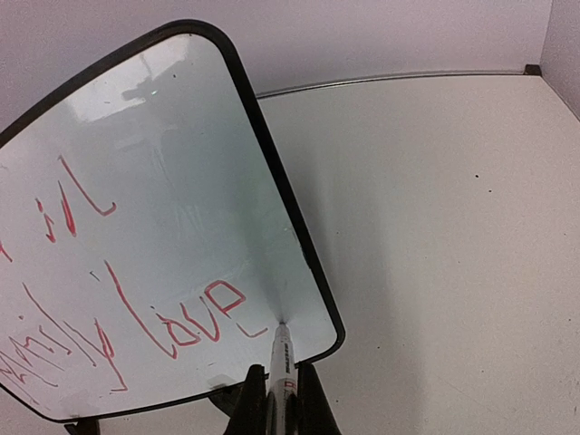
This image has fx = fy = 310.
How far back from the surface at x=25, y=227 is the surface at x=174, y=354 along the optical axis? Roughly is fine.
Answer: approx. 57 millimetres
Need depth of the surface at x=198, y=421 from the camera. Roughly is fine.
Answer: approx. 203 millimetres
Between the surface at x=174, y=354 and the surface at x=401, y=34, how far is it? Roughly is fine.
Answer: approx. 473 millimetres
What depth would a depth sensor at the camera report for the surface at x=401, y=34? Roughly is fine.
Answer: approx. 379 millimetres
How far back from the lens is the surface at x=356, y=379? Roughly is fine.
Answer: approx. 199 millimetres
What distance is the surface at x=419, y=82 from the camera at? Roughly is fine.
Answer: approx. 381 millimetres
What's the depth to the surface at x=253, y=224? Roughly is fine.
Answer: approx. 141 millimetres
How far off is the surface at x=198, y=421 from the surface at x=356, y=379? Roughly is fine.
Answer: approx. 128 millimetres
